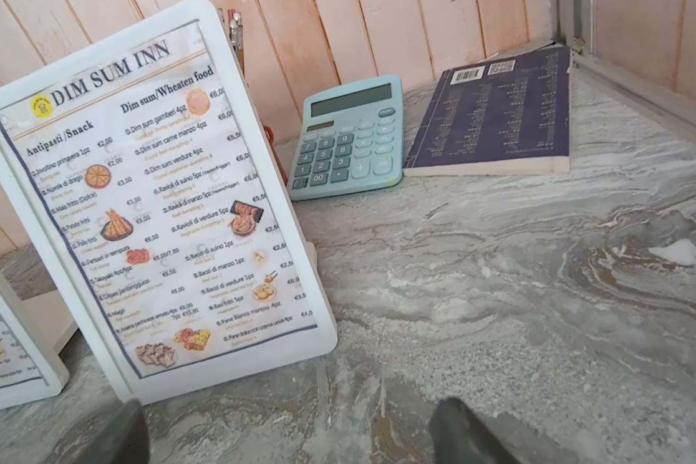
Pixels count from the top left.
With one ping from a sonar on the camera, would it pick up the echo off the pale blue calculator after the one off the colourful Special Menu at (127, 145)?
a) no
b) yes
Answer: b)
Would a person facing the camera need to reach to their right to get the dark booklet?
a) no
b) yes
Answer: a)
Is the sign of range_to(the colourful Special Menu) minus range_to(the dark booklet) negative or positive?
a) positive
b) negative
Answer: b)
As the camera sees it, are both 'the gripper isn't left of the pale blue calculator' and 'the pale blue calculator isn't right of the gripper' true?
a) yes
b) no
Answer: b)
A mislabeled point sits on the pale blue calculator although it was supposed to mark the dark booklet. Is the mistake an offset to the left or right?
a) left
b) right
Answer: a)
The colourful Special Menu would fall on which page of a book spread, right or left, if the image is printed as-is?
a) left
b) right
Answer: a)
